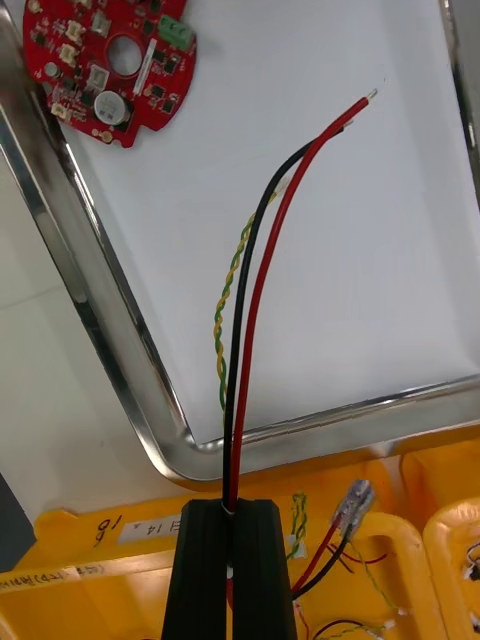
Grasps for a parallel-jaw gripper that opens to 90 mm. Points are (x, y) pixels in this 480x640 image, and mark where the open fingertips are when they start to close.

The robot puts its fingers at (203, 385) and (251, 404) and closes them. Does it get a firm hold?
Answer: No

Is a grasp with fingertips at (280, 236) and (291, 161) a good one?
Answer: No

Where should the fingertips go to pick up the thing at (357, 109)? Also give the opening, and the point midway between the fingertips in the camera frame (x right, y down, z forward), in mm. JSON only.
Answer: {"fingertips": [[256, 187], [311, 222]], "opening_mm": 33, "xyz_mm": [27, -58, 201]}

